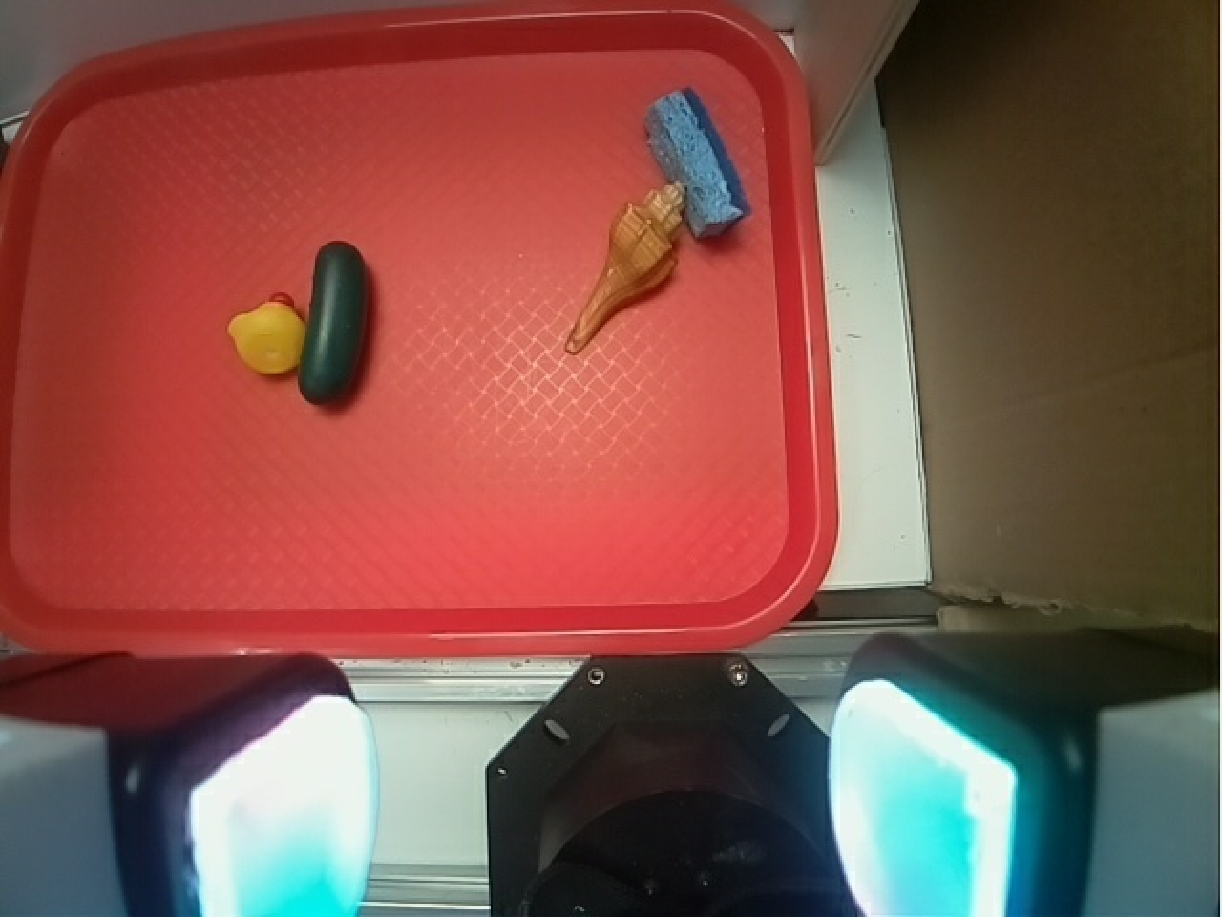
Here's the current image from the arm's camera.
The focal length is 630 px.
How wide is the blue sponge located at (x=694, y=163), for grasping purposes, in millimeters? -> roughly 30 millimeters
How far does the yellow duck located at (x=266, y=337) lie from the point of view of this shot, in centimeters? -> roughly 28.3 centimeters
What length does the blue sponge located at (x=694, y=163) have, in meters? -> roughly 0.068 meters
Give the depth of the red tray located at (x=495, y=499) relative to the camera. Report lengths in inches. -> roughly 11.5 inches
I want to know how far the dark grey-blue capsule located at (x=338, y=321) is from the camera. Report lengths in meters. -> roughly 0.282 meters
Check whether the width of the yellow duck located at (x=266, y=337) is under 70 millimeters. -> yep
